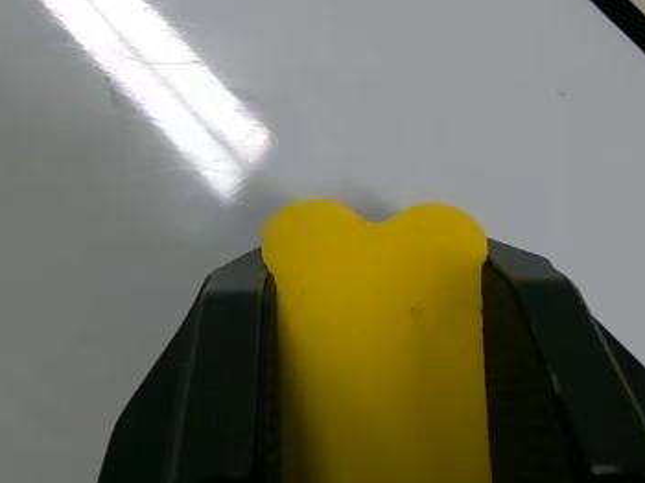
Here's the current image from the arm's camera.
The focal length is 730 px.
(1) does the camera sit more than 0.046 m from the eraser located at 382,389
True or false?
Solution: True
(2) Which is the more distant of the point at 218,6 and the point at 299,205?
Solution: The point at 218,6
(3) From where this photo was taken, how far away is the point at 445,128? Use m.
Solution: 0.120 m
